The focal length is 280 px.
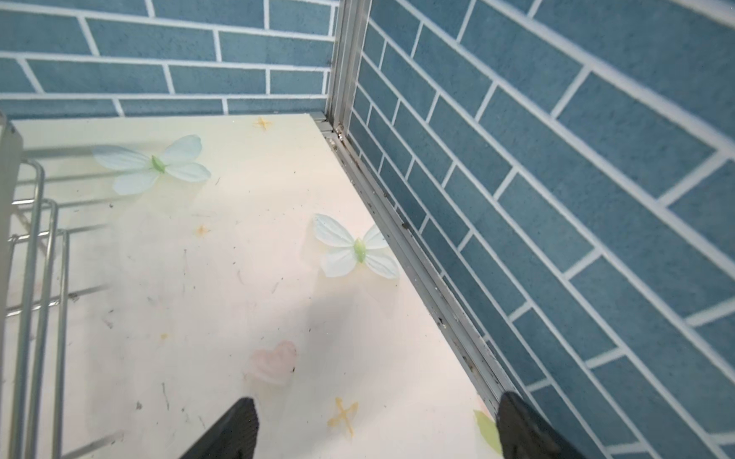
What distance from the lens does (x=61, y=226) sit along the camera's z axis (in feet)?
0.838

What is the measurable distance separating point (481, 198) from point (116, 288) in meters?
0.343

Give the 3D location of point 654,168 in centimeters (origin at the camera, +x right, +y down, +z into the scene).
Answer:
(18.5, -3.7, 18.1)

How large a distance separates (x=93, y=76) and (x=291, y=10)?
9.77 inches

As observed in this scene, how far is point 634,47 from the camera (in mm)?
183

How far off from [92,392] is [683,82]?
41.1 cm

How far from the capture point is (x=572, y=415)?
0.842 ft

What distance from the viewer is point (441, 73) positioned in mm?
321

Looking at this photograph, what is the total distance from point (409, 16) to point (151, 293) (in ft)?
1.250

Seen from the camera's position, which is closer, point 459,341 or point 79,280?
point 79,280

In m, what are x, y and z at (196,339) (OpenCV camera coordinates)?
(-0.135, 0.082, 0.223)

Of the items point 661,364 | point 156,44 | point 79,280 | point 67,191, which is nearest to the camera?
point 661,364

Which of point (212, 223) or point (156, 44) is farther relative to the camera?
point (156, 44)

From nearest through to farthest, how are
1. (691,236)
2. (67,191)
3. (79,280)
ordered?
1. (691,236)
2. (79,280)
3. (67,191)

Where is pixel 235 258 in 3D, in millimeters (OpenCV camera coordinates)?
(-127, 27, 276)

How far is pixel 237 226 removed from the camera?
29.9cm

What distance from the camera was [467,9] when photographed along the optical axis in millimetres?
281

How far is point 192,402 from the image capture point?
19.6 cm

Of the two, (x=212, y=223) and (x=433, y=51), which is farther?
(x=433, y=51)

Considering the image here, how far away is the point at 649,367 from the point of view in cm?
19.9

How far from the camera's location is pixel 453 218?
0.344 metres

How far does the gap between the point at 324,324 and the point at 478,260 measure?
187 millimetres

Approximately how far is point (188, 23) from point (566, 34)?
397 mm
